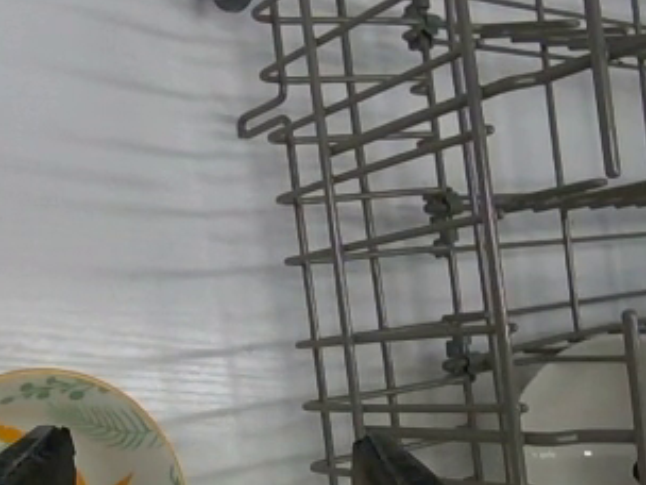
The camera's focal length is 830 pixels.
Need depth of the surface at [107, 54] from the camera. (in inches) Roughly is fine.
About 15 in.

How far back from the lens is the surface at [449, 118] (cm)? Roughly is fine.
The camera is 51 cm from the surface at [449, 118].

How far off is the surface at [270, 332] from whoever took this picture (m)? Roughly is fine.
That's 0.42 m.

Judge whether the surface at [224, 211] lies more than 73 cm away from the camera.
nope

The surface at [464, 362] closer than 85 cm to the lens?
yep

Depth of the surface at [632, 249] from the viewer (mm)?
The camera is 624 mm from the surface at [632, 249].

